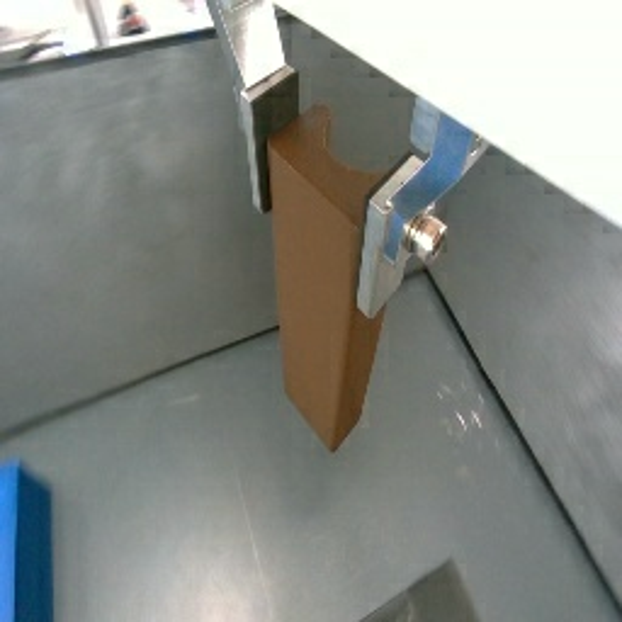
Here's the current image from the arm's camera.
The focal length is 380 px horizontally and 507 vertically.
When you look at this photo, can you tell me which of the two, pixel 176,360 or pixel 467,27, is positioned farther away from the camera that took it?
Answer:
In terms of distance to the camera, between pixel 176,360 and pixel 467,27 the larger belongs to pixel 176,360.
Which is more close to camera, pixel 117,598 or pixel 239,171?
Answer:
Between pixel 117,598 and pixel 239,171, the one more in the foreground is pixel 117,598.
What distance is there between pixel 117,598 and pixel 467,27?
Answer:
Pixel 117,598 and pixel 467,27 sit about 0.338 meters from each other.
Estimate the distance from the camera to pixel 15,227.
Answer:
Seen from the camera, pixel 15,227 lies at a depth of 0.306 meters.
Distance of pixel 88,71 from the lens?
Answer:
Seen from the camera, pixel 88,71 lies at a depth of 0.307 meters.
